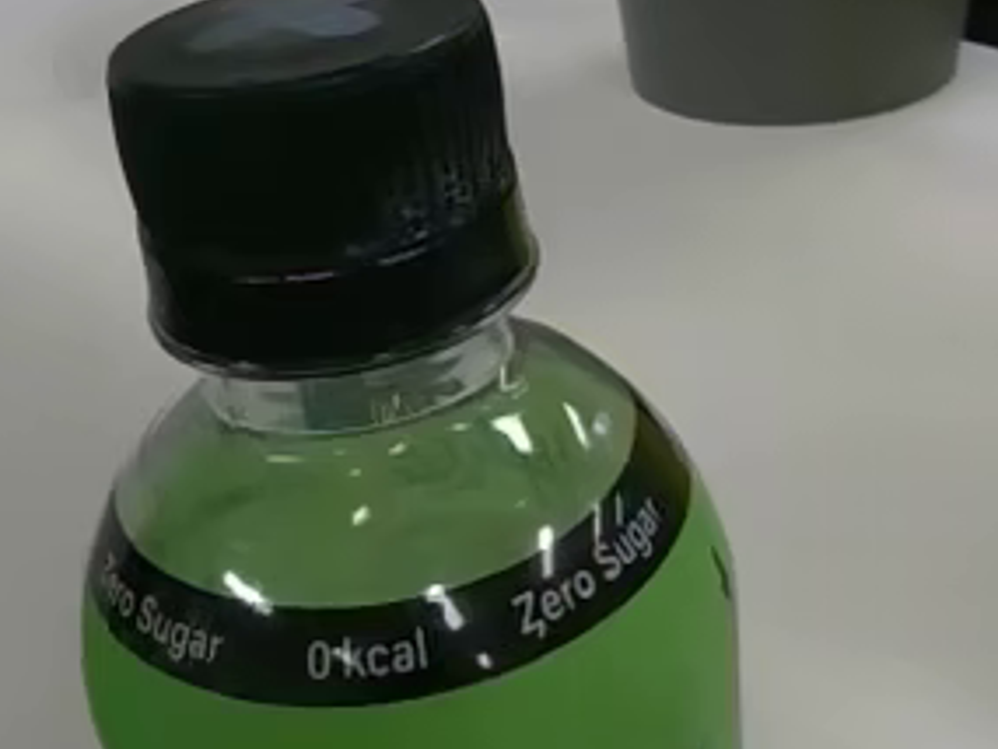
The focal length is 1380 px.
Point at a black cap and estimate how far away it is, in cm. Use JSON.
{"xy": [362, 166], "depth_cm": 9.7}
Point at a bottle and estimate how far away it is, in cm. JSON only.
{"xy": [414, 687], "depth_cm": 10.6}
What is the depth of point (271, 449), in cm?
11.0
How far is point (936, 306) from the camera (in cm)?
46.3
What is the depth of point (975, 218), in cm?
51.4
